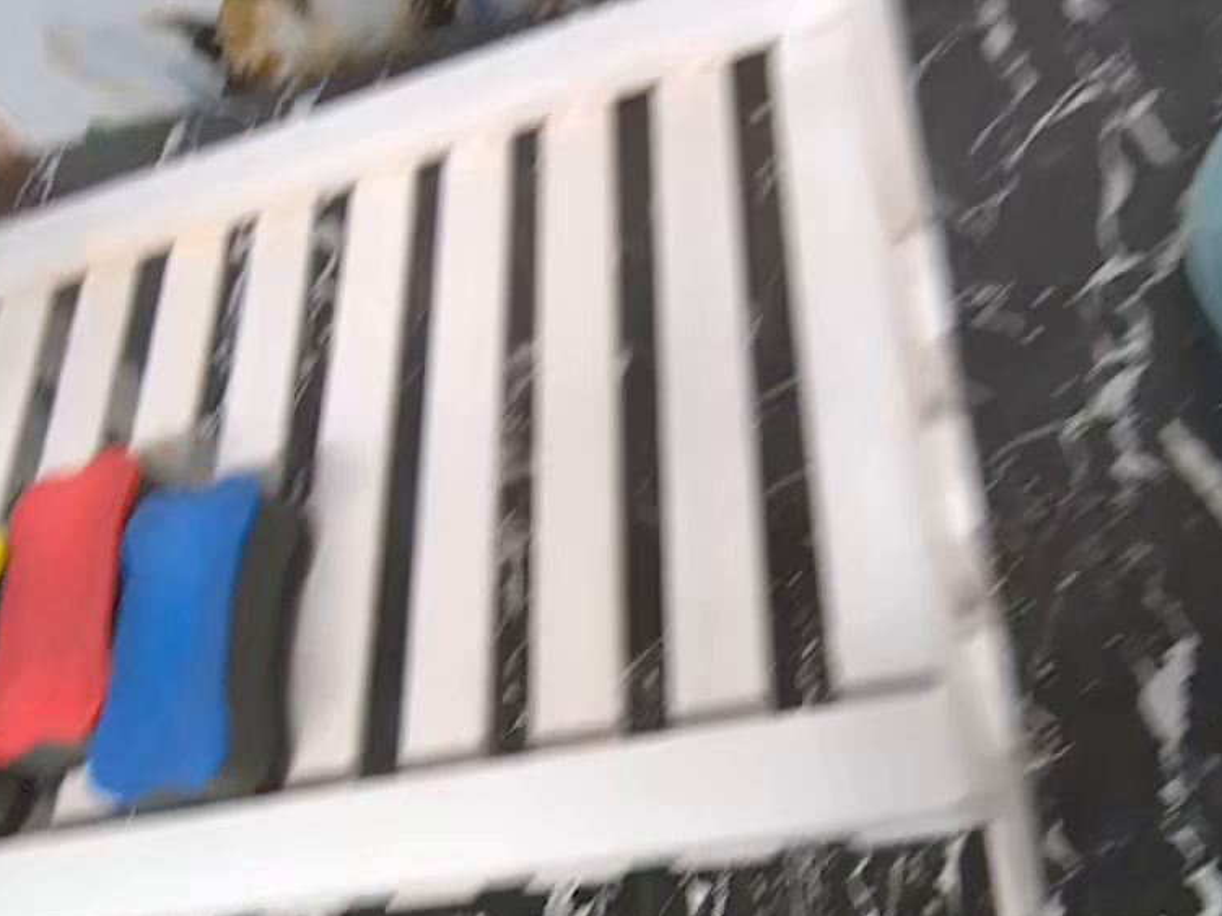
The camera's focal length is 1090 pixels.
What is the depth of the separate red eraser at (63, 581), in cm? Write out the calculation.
Actual span ≈ 6.9 cm
Edge pixels: (27, 762), (87, 464)
Apparent span = √((87 - 27)² + (762 - 464)²) = 304 px
Distance from the camera = focal length × actual span / apparent span = 1090 × 6.9 / 304 = 24.7 cm
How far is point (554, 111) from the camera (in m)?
0.293
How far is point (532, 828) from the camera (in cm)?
20.7
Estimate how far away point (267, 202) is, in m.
0.316
